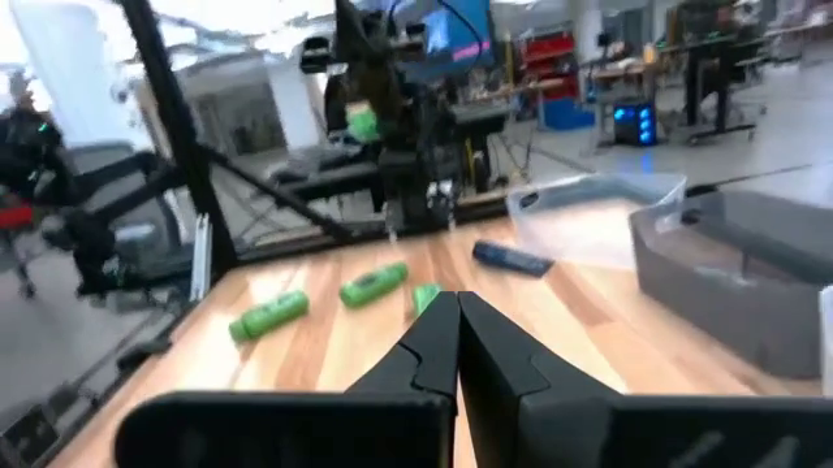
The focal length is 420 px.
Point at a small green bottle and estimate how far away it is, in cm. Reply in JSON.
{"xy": [380, 281], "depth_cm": 56.2}
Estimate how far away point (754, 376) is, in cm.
31.7
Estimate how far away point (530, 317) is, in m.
0.45
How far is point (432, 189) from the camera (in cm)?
76.4
